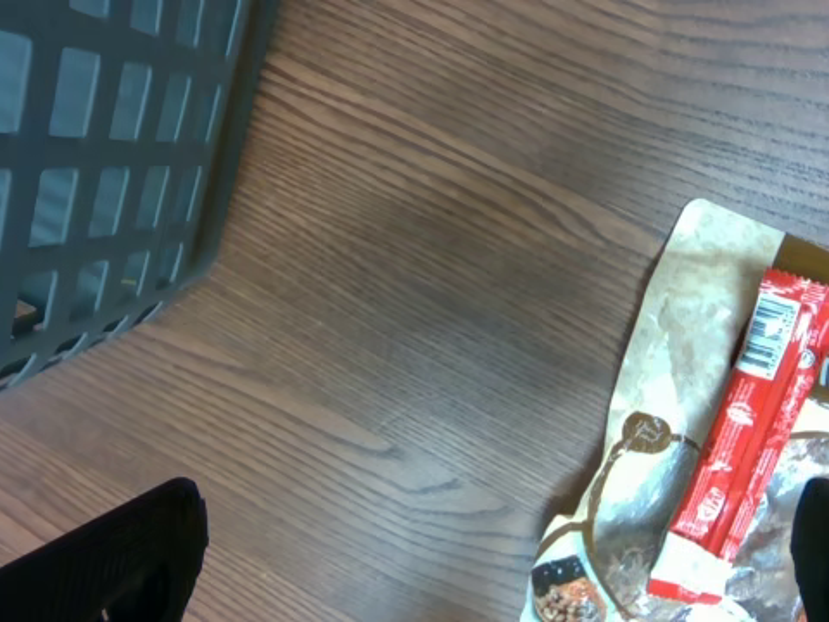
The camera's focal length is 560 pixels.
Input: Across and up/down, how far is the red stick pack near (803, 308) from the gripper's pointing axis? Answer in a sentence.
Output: Aligning the claw with the red stick pack near (803, 308) in the gripper frame takes 122 millimetres to the right and 21 millimetres down.
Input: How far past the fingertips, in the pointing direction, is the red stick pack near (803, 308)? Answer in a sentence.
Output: The remaining forward travel before the fingers are even with the red stick pack is 124 millimetres.
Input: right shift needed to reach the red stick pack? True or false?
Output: true
